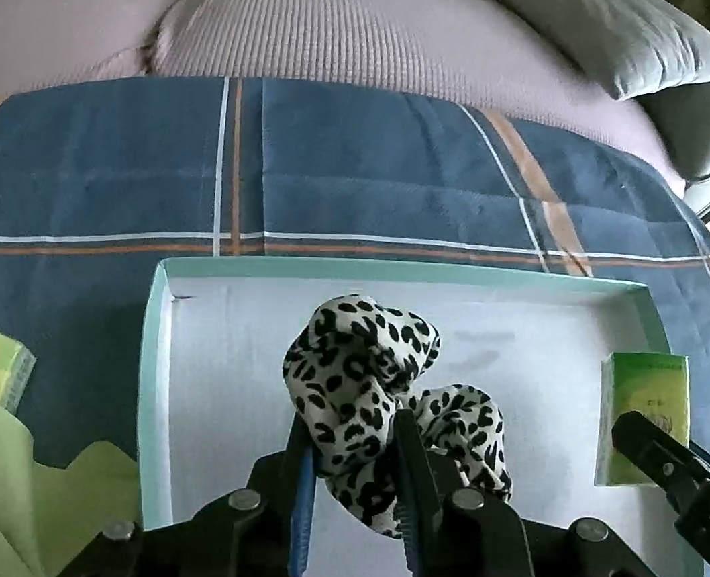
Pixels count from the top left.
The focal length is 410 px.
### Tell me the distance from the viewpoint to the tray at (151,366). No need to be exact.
14 cm

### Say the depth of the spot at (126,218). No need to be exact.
19 cm

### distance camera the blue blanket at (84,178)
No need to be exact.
19 cm

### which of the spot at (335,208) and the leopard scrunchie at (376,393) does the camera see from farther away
The spot at (335,208)

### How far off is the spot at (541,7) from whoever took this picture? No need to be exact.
48 cm

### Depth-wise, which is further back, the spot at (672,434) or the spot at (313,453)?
The spot at (672,434)

